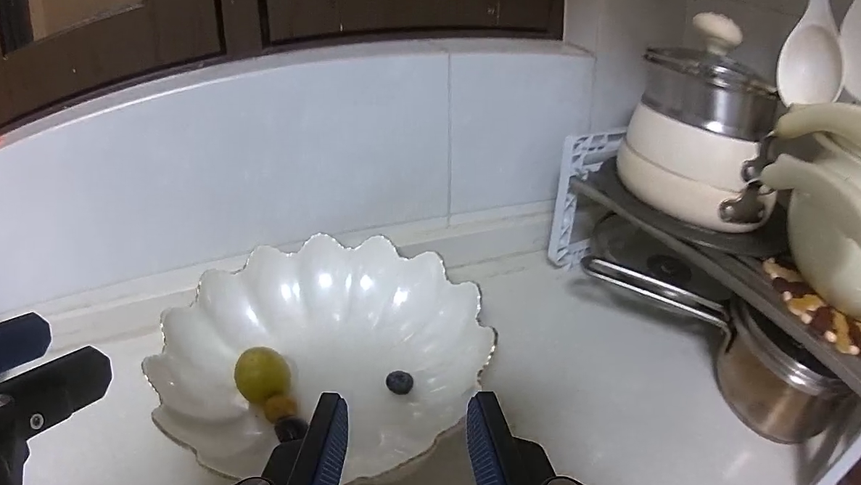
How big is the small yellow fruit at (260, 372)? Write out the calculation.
Physical span ≈ 4.2 cm
Edges: (251, 348), (270, 396)
Span in the image = sqrt((270 - 251)^2 + (396 - 348)^2) = 52 px
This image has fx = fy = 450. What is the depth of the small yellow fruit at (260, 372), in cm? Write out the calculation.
Distance from the camera = focal length * physical span / span in the image = 450 * 4.2 / 52 = 36.3 cm
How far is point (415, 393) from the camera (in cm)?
36.4
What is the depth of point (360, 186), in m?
0.46
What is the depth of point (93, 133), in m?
0.33
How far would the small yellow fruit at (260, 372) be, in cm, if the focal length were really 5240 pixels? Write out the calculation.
Distance from the camera = focal length * physical span / span in the image = 5240 * 4.2 / 52 = 423.2 cm
